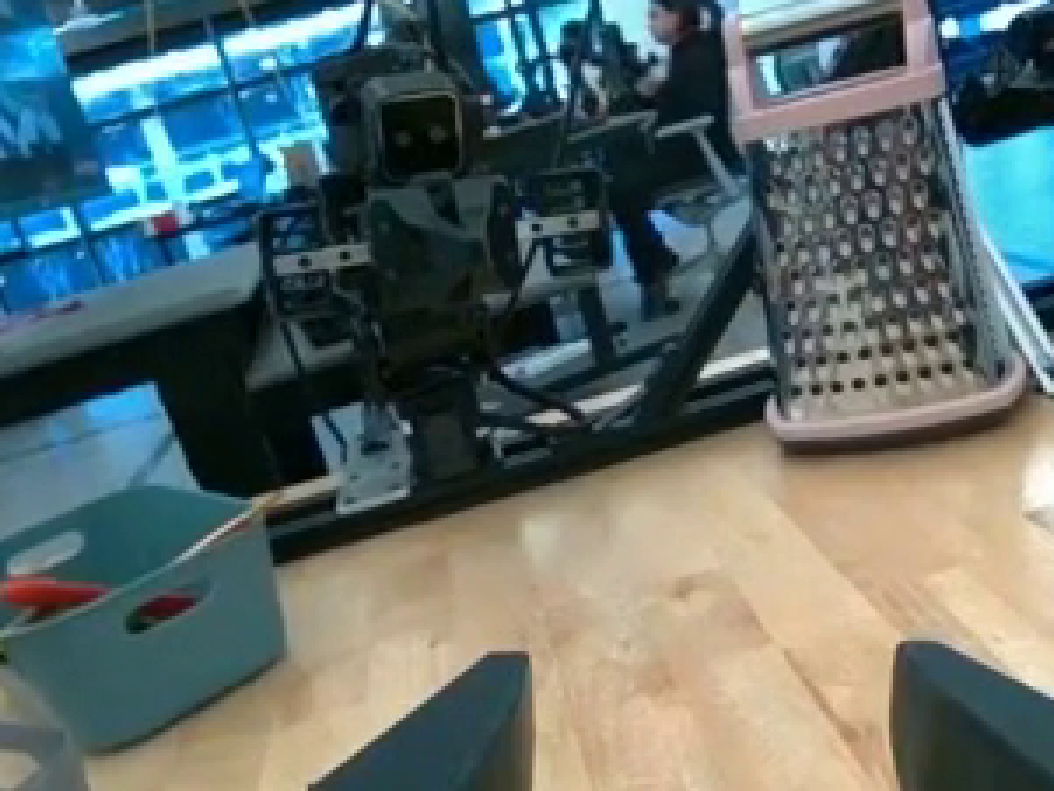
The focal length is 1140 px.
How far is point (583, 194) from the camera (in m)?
0.645
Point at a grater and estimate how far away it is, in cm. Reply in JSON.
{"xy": [912, 348], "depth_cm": 66.4}
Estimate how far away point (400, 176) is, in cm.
60.2
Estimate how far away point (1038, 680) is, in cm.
42.3
